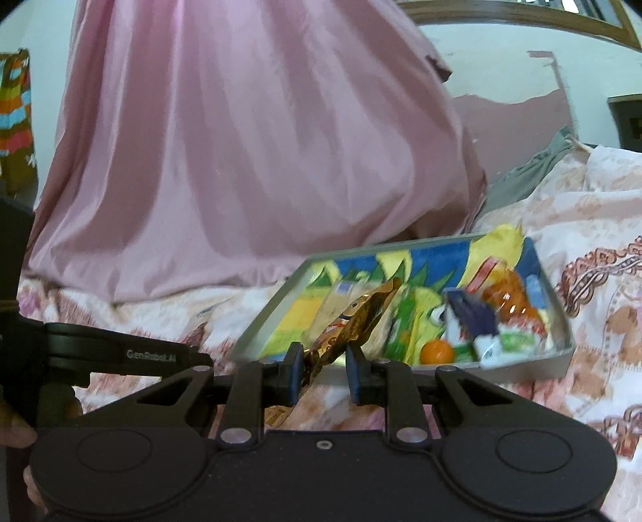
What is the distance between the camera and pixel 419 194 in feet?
1.76

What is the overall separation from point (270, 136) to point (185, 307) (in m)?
0.38

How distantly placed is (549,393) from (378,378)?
19.8 centimetres

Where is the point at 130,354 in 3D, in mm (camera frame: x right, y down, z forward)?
(-84, 33, 108)

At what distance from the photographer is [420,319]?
1.084 feet

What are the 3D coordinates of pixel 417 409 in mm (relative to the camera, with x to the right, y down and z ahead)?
(23, 32, 66)

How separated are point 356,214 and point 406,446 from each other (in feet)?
1.89

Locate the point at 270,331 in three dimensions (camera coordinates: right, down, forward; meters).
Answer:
(-0.073, 0.073, 0.401)

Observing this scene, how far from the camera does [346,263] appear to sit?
50.2 cm

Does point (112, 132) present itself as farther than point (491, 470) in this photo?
Yes

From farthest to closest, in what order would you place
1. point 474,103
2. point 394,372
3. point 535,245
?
point 474,103 → point 535,245 → point 394,372

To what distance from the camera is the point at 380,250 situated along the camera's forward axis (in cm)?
48.0

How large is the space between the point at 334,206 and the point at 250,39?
421 mm

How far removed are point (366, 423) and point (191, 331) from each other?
0.32 m

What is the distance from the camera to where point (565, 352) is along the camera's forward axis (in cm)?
17.6

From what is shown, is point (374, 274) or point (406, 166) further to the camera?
point (406, 166)

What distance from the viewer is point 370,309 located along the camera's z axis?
5.63 inches

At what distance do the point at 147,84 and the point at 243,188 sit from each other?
38.3 centimetres

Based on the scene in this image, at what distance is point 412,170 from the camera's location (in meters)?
0.53

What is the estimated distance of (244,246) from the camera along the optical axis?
0.67 metres

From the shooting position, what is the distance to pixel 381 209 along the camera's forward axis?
0.59 m

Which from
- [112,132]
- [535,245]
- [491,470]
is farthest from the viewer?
[112,132]
